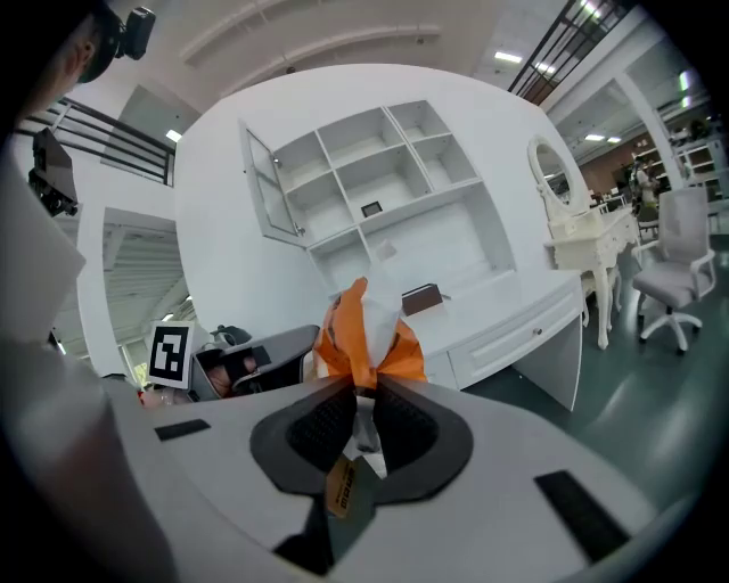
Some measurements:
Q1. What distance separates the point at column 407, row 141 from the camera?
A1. roughly 71.9 cm

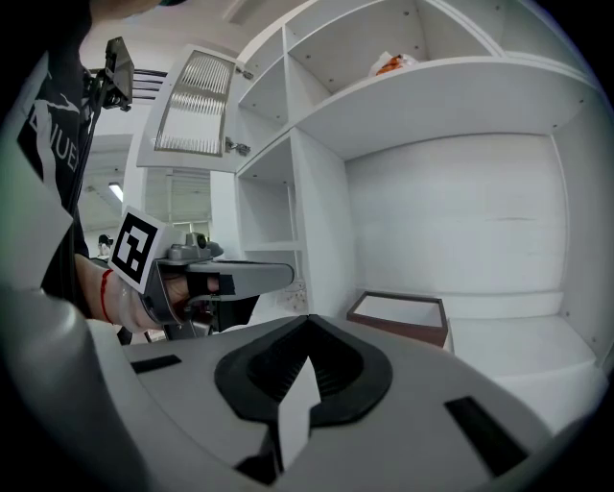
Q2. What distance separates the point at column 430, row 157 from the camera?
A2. roughly 28.3 cm

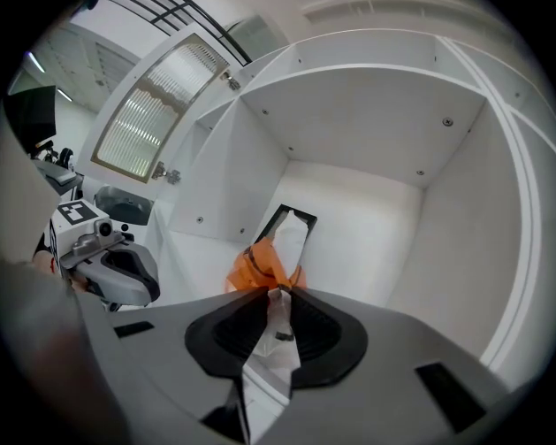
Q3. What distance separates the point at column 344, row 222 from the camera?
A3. roughly 29.1 cm

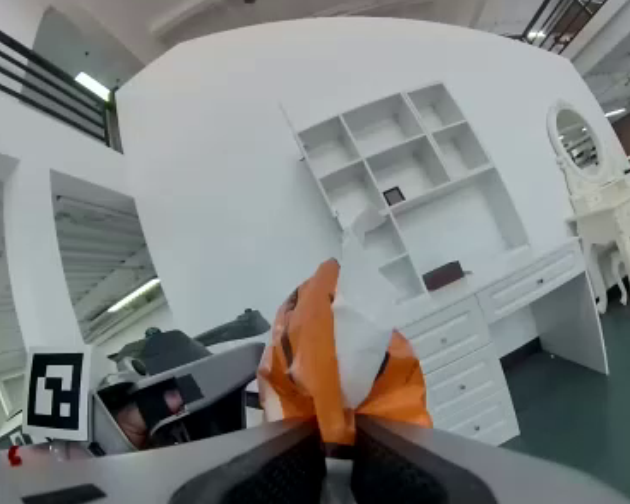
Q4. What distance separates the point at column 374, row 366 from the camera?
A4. roughly 9.7 cm

